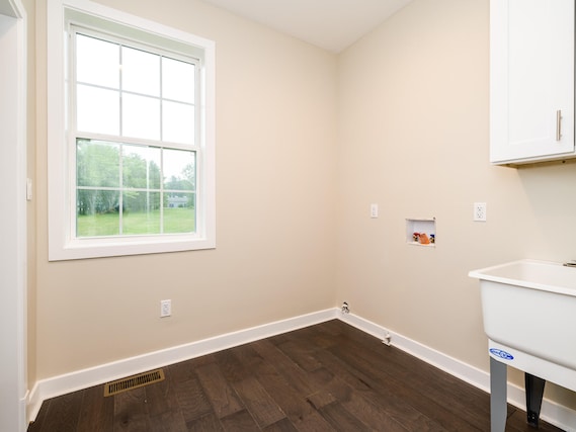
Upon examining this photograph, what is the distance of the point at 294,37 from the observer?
2.60 m

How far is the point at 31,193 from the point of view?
1.48 metres

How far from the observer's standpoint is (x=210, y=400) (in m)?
1.65

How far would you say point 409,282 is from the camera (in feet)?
7.42

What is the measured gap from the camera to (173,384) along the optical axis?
1771mm

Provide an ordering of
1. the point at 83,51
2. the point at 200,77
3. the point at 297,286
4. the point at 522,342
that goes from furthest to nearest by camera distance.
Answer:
the point at 297,286
the point at 200,77
the point at 83,51
the point at 522,342

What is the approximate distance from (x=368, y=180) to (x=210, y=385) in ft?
6.71

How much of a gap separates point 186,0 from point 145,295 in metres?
2.19

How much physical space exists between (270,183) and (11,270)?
5.80ft

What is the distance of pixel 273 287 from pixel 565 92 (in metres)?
2.19

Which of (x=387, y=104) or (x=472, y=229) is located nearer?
(x=472, y=229)

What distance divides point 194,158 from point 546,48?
2157mm

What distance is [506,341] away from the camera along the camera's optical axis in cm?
124

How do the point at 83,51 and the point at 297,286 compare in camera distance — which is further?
the point at 297,286

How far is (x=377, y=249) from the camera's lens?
8.22ft

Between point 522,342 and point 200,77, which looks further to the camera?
point 200,77

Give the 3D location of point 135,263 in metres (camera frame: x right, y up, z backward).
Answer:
(-1.07, -0.33, -1.89)

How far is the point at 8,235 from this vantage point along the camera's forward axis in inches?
48.8

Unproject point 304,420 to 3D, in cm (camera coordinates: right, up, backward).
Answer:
(8, -111, -151)

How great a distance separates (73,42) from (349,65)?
2.28 m

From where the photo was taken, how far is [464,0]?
1.89m

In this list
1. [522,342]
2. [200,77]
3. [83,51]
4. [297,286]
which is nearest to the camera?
[522,342]

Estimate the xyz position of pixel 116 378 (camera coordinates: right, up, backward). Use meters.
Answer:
(-1.15, -1.09, -1.81)
